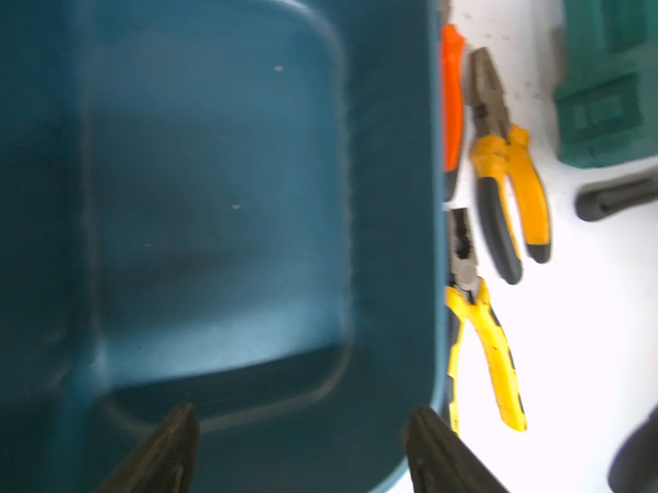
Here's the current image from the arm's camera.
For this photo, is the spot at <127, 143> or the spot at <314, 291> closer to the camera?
Looks like the spot at <127, 143>.
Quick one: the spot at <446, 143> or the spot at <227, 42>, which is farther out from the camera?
I'd go with the spot at <446, 143>.
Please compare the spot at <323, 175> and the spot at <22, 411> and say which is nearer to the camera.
the spot at <22, 411>
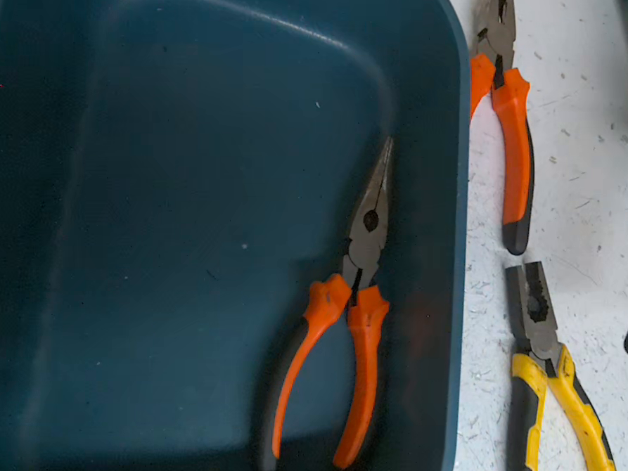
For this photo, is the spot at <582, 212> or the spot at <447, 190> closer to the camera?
Looks like the spot at <447, 190>.
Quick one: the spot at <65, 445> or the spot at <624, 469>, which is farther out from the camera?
I'd go with the spot at <624, 469>.
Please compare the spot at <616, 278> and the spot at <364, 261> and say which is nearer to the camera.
the spot at <364, 261>
